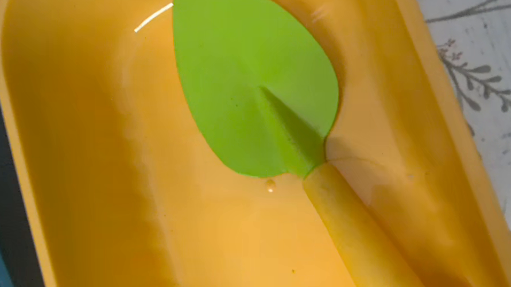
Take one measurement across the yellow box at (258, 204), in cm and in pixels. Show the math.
Physical size ≈ 16.5 cm
Edges: (40, 263), (475, 147)
Apparent size = sqrt((475 - 40)^2 + (263 - 147)^2) = 450 px
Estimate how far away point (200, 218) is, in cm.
20.6
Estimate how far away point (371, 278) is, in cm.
15.7
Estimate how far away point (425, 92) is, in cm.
12.7
